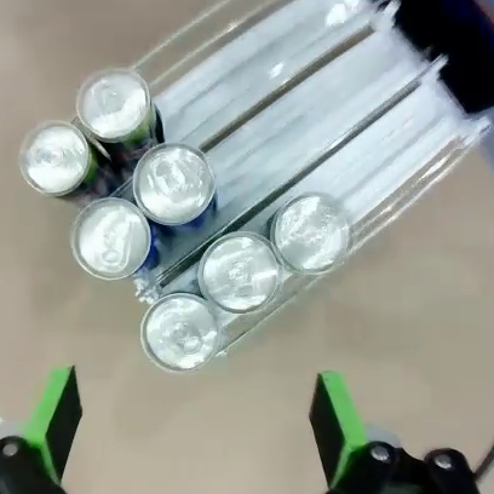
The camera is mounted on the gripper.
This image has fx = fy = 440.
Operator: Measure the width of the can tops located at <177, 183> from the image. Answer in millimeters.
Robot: 52 mm wide.
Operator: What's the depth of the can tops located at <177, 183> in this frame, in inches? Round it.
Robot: The can tops located at <177, 183> sits about 11 in away.
